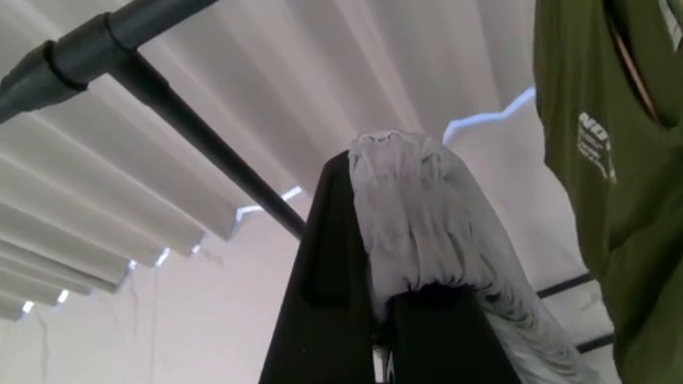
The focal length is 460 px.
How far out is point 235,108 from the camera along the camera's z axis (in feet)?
3.877

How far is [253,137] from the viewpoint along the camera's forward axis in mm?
1269

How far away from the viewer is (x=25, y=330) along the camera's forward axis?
1.881 meters

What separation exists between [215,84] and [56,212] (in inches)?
28.61

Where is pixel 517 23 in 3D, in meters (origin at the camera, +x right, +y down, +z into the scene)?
(0.454, -0.437, 1.171)

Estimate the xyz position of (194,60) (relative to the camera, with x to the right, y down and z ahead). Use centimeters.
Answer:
(-34.4, -30.8, 103.8)

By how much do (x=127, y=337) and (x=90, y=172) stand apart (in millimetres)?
702

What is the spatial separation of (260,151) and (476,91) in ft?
2.233

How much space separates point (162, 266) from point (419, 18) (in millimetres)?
1308

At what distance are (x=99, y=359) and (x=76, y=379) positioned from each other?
0.116 metres

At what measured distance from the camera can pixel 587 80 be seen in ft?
1.411

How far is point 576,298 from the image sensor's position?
1153mm

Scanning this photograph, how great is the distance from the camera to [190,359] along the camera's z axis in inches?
58.98

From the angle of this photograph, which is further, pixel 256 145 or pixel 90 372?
pixel 90 372

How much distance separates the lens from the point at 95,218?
145.9cm

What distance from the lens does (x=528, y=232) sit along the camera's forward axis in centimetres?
127.8

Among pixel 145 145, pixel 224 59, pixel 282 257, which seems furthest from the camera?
pixel 282 257

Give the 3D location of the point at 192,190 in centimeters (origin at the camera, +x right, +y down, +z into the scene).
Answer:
(-50.1, -0.4, 150.0)

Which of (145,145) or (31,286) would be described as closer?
(145,145)

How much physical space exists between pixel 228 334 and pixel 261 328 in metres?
0.128

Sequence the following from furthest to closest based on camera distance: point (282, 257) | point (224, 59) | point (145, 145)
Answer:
point (282, 257) → point (145, 145) → point (224, 59)

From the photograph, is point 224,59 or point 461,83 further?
point 461,83

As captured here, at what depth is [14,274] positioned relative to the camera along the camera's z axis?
161.6 cm
